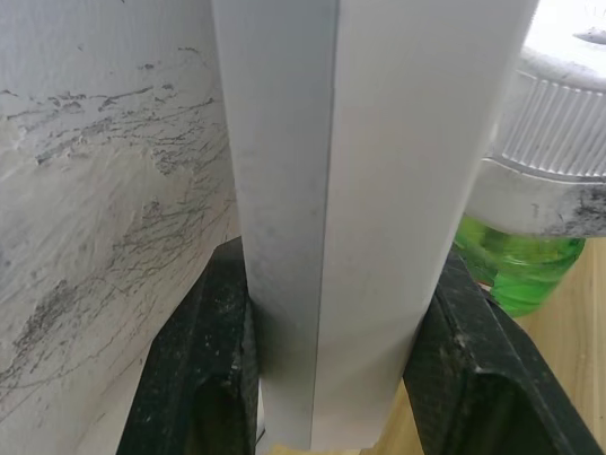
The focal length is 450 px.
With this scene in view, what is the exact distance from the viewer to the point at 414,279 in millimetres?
62

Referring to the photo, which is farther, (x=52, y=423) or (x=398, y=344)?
(x=52, y=423)

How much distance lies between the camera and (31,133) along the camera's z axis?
74 mm

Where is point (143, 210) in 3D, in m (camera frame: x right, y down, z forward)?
(-0.041, -0.004, 0.113)

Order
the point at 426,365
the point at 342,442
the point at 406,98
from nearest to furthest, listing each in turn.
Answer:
1. the point at 406,98
2. the point at 426,365
3. the point at 342,442

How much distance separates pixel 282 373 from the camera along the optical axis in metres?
0.078

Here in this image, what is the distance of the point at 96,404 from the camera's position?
5.17 inches

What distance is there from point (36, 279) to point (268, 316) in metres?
0.053

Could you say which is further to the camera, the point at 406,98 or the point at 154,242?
the point at 154,242

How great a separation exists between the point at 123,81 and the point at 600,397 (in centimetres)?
38.1

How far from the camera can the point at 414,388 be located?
74 millimetres

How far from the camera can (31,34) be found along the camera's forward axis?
0.220ft

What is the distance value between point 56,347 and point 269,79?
9.0 centimetres

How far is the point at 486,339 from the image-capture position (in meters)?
0.061

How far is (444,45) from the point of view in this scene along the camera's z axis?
0.046 meters

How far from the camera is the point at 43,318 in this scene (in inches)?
3.77

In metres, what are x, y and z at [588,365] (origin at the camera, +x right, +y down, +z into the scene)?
(0.219, 0.106, 0.351)

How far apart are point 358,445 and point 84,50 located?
0.319ft

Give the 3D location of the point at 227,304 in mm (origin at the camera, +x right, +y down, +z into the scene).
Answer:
(-11, 11, 66)

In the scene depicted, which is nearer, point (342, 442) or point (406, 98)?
point (406, 98)

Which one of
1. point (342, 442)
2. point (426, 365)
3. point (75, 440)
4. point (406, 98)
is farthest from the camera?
point (75, 440)

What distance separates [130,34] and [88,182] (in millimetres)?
31

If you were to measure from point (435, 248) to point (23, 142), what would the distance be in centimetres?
6.8
